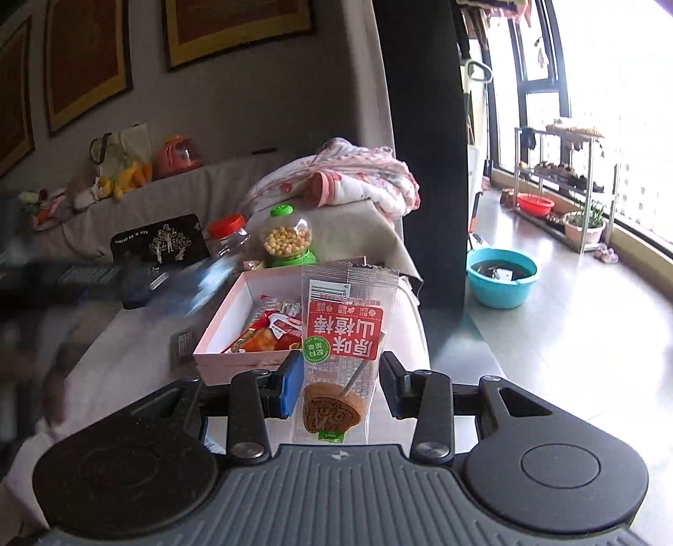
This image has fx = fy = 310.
distance from camera to the pink box seen at (236, 311) (cm):
44.0
the pale cloth-covered sofa seat seen at (125, 336) or the wrapped hawthorn lollipop seen at (343, 336) farther away:
pale cloth-covered sofa seat
which nearer pixel (537, 196) vs pixel (126, 84):
pixel (126, 84)
pixel (353, 227) depth value (cm):
54.5
pixel (371, 59) depth (from camera) (cm):
72.5
pixel (152, 206) range from camera (cm):
113.5
estimated depth of pixel (520, 114) (cm):
246.9
range to pixel (106, 242) (cm):
118.6
